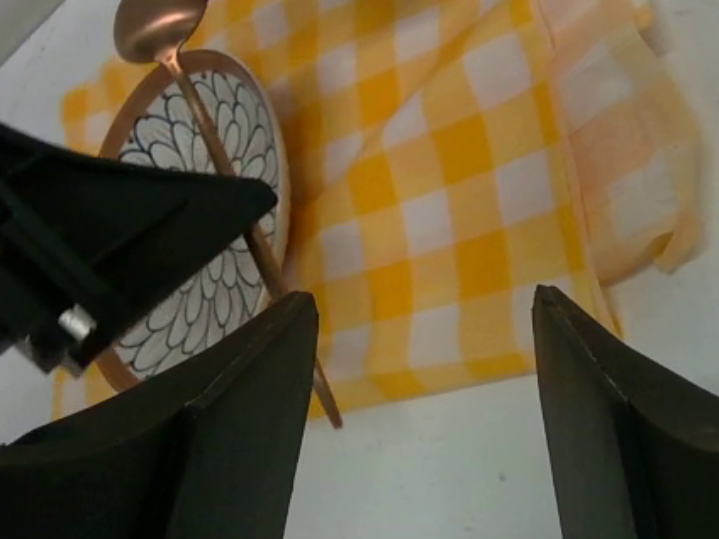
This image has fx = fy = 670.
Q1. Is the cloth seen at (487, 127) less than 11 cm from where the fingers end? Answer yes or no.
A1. No

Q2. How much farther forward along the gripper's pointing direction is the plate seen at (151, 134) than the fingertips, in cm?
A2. 24

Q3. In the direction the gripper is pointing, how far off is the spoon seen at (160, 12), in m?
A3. 0.16

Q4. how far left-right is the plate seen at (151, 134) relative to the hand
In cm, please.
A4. left: 19

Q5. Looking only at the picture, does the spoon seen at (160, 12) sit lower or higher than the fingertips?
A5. Higher

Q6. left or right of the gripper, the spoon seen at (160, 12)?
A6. left

